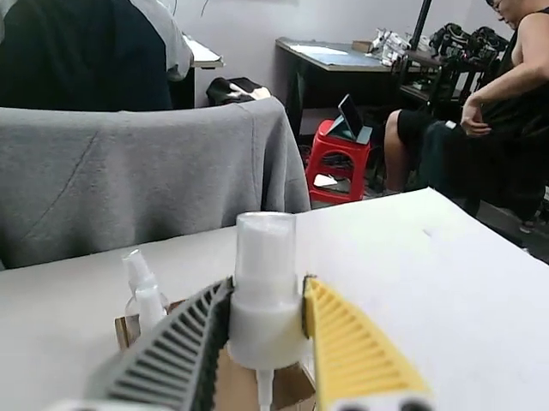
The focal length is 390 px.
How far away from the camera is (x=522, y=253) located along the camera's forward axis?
690 millimetres

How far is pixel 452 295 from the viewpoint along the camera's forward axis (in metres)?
0.560

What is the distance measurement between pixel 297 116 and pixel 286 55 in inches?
16.34

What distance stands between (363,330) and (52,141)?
0.494m

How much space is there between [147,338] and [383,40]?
262.1 centimetres

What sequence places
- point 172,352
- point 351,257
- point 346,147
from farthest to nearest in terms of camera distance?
point 346,147 → point 351,257 → point 172,352

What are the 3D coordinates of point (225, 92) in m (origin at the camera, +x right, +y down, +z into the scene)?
(-0.281, -0.629, 2.134)

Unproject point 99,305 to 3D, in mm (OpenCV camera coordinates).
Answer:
(-221, 123, 488)

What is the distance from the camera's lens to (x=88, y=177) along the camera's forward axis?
52.2 centimetres

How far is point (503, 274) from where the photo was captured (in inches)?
24.66

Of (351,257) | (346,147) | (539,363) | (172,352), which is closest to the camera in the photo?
(172,352)

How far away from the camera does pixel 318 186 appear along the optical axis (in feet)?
6.895

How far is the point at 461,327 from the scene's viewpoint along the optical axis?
501 millimetres

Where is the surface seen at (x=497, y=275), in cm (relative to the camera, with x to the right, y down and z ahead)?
(35.3, 10.9, 62.2)

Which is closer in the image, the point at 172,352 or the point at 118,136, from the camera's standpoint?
the point at 172,352

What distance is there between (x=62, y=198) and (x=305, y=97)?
2104mm

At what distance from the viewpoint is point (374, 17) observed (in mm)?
2687

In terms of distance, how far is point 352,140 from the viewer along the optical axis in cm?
196.9

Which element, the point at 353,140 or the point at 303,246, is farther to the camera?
the point at 353,140

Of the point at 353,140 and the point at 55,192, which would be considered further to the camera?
the point at 353,140

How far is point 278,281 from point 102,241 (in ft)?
1.781

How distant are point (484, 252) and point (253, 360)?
66.7 centimetres

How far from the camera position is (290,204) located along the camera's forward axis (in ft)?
2.533
